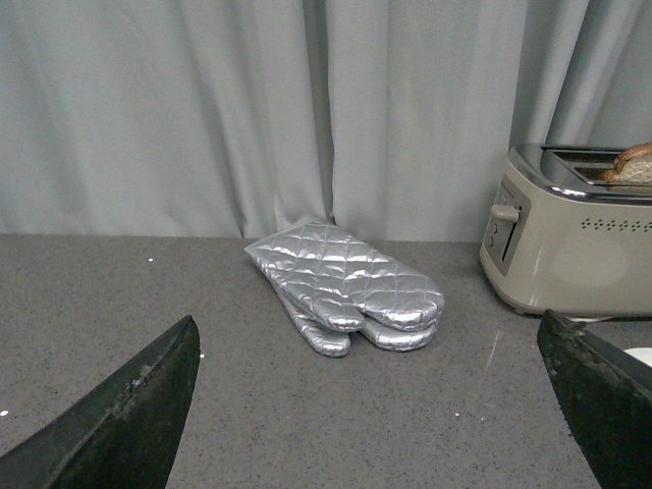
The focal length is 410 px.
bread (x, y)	(x=634, y=164)
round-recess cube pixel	round-recess cube not visible
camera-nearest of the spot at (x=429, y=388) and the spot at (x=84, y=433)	the spot at (x=84, y=433)
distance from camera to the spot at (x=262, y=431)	38.2 cm
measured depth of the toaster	46.4 cm
